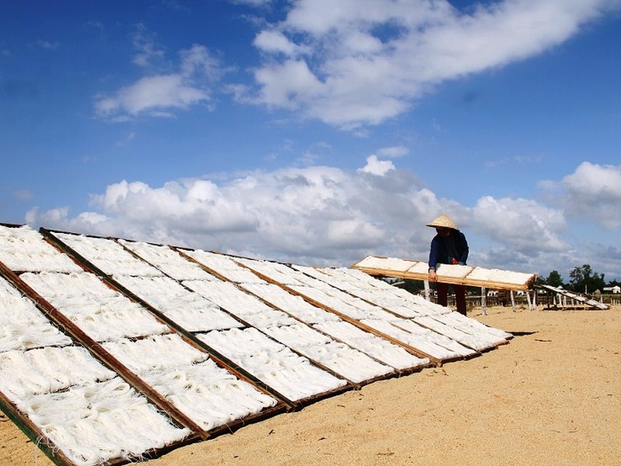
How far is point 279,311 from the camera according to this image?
5.26 meters

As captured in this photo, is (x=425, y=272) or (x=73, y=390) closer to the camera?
(x=73, y=390)

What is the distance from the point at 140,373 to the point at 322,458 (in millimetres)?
1263

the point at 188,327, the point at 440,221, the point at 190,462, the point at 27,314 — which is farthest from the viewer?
the point at 440,221

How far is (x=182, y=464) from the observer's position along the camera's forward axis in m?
2.48

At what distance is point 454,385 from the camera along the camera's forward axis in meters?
4.40

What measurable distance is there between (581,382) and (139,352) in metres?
3.35

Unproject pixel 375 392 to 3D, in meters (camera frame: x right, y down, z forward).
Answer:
(0.47, 1.16, 4.05)

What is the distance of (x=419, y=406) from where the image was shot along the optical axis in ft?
11.9

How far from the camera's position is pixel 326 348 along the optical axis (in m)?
4.71

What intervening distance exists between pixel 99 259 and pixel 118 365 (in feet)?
6.11

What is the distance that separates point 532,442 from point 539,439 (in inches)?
3.0

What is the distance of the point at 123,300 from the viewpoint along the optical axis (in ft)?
13.4

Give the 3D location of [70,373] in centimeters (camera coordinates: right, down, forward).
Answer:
(-130, 76, 298)

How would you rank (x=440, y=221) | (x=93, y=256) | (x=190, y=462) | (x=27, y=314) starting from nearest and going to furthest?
1. (x=190, y=462)
2. (x=27, y=314)
3. (x=93, y=256)
4. (x=440, y=221)

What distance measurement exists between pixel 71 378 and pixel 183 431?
690 millimetres

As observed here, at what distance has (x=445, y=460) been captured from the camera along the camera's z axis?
245 cm

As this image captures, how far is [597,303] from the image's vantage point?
1440cm

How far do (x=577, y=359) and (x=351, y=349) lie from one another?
253 centimetres

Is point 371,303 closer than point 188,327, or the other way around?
point 188,327

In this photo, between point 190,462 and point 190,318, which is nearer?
point 190,462

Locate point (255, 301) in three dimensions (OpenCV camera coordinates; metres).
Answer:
(-0.53, 0.66, 5.35)

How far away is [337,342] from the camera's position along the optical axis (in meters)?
4.94
